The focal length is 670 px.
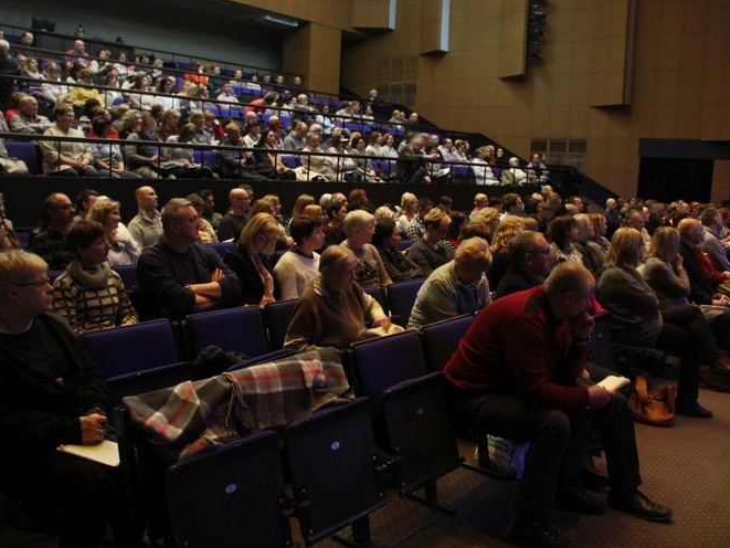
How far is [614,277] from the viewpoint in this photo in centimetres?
409

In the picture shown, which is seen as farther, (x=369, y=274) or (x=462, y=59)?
(x=462, y=59)

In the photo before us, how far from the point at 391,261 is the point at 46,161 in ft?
10.9

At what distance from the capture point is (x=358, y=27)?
18.1 m

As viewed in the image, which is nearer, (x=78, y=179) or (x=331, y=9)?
(x=78, y=179)

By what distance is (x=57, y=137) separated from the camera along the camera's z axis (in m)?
5.78

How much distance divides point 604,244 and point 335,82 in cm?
1312

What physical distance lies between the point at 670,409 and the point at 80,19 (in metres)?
15.3

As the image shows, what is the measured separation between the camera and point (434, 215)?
485cm

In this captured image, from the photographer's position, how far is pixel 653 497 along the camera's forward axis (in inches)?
120

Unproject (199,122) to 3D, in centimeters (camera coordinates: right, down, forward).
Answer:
(-201, -185, 815)

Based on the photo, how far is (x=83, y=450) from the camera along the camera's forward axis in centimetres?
215

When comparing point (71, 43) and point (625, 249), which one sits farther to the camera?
point (71, 43)

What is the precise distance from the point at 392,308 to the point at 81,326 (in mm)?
1764

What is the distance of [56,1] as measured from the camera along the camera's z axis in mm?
14630

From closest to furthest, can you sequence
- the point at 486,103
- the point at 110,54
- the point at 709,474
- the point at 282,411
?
the point at 282,411 < the point at 709,474 < the point at 110,54 < the point at 486,103

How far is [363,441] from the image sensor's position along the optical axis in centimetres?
250

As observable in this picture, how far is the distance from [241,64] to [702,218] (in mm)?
13572

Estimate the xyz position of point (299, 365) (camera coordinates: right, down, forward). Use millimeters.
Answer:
(-229, 321, 2359)

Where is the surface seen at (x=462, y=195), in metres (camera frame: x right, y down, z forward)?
(1.50, -1.22, 10.31)

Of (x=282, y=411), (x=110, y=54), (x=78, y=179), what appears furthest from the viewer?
(x=110, y=54)

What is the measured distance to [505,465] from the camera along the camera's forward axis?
9.29ft

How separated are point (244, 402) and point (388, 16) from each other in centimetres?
1723
